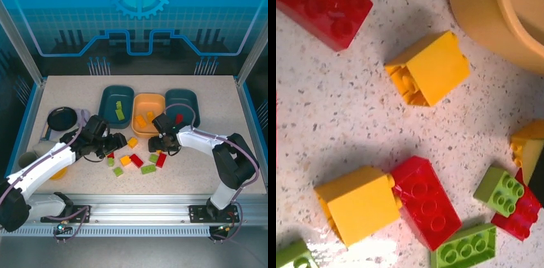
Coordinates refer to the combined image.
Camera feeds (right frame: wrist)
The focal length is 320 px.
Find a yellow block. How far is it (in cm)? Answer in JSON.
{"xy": [357, 206], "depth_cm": 18.6}
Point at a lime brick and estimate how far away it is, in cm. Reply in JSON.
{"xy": [463, 250], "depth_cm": 27.6}
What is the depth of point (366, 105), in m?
0.21
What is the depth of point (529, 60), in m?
0.23
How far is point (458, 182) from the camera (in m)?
0.27
